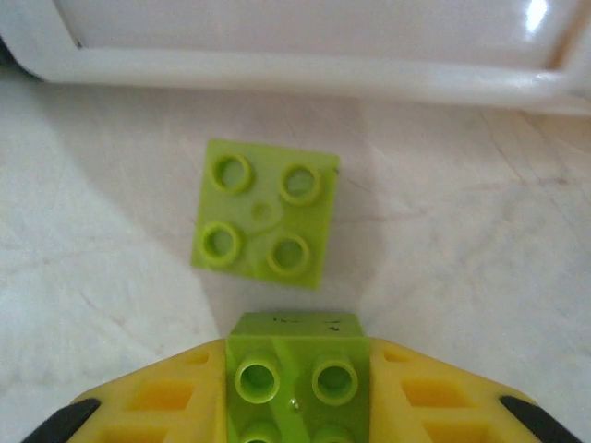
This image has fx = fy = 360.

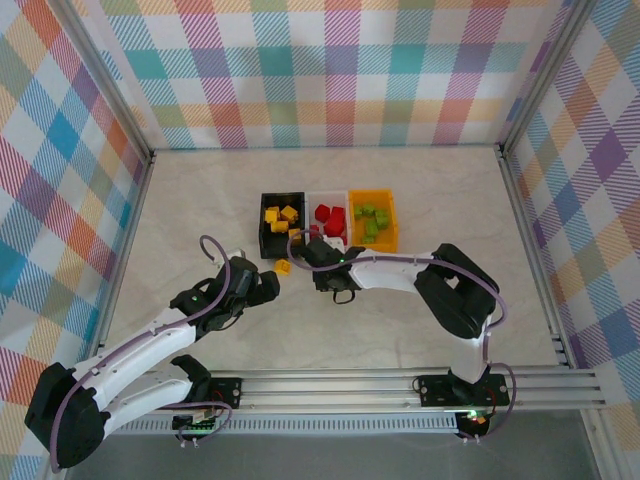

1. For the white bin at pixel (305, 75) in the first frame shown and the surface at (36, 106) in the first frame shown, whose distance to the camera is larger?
surface at (36, 106) in the first frame shown
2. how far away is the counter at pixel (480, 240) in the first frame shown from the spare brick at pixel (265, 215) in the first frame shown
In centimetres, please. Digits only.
5.8
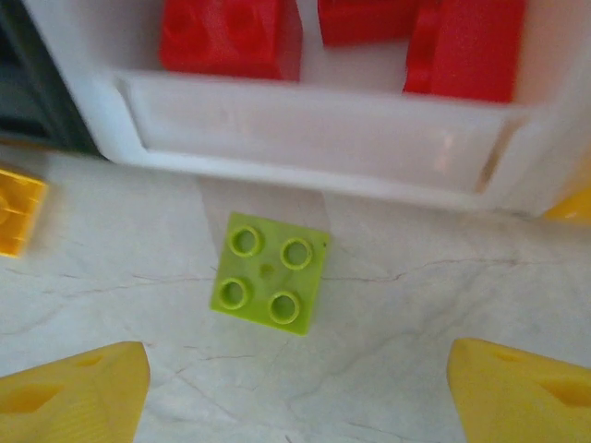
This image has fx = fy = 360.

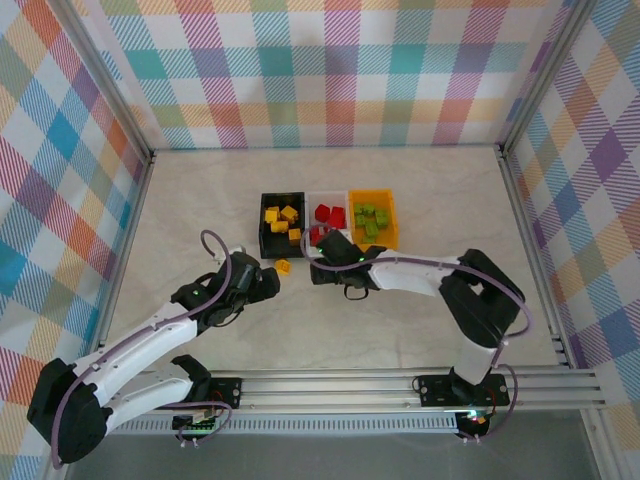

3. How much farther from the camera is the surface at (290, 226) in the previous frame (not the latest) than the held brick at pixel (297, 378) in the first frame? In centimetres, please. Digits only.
3.2
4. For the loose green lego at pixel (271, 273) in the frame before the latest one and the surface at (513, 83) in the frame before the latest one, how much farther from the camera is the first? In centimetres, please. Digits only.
2.3
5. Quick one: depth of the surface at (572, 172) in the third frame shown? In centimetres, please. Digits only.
7.5
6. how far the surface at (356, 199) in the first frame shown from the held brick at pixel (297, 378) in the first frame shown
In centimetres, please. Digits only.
4.9
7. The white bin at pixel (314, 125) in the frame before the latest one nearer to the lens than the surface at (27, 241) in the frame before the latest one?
yes
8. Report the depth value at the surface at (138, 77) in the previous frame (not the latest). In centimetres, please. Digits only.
9.1
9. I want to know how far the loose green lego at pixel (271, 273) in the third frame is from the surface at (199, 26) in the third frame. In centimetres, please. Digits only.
7.0
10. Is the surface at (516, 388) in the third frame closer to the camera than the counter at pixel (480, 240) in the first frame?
yes
